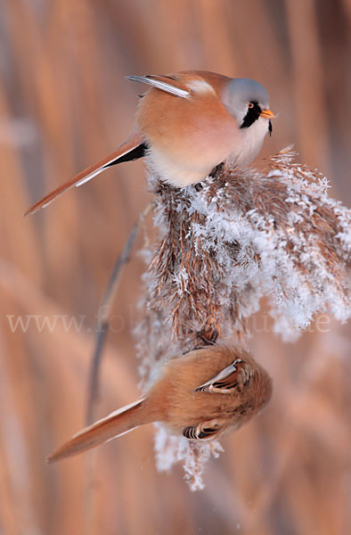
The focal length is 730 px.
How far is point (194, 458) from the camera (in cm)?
37.0
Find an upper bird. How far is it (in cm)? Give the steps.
Location: (189, 127)
Edges: (25, 213), (267, 97)
Span in pixels = sqrt((267 - 25)**2 + (213 - 97)**2) = 268 px
Actual span ~ 12.8 cm
Depth = focal length * actual span / span in pixels = 730 * 12.8 / 268 = 34.9 cm
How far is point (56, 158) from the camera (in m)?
0.48
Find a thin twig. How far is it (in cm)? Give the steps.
Location: (106, 315)
Edges: (86, 423), (151, 202)
Span in pixels = sqrt((151 - 86)**2 + (423 - 202)**2) = 230 px
Actual span ~ 11.5 cm
Depth = focal length * actual span / span in pixels = 730 * 11.5 / 230 = 36.5 cm
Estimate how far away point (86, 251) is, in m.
0.48
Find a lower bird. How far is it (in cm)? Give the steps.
Location: (188, 399)
Edges: (47, 458), (266, 373)
Span in pixels = sqrt((266 - 47)**2 + (458 - 373)**2) = 235 px
Actual span ~ 11.7 cm
Depth = focal length * actual span / span in pixels = 730 * 11.7 / 235 = 36.3 cm
